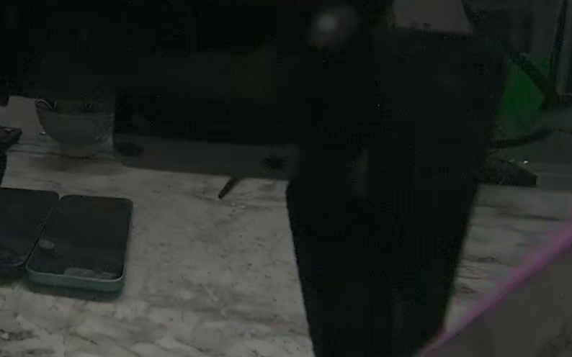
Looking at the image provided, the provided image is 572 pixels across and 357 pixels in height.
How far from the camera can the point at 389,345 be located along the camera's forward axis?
0.281ft

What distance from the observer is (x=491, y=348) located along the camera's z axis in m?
0.136

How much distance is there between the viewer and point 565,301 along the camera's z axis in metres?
0.125

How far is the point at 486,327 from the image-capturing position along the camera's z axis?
0.437 ft

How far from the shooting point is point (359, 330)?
88 millimetres

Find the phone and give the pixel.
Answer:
(84, 240)
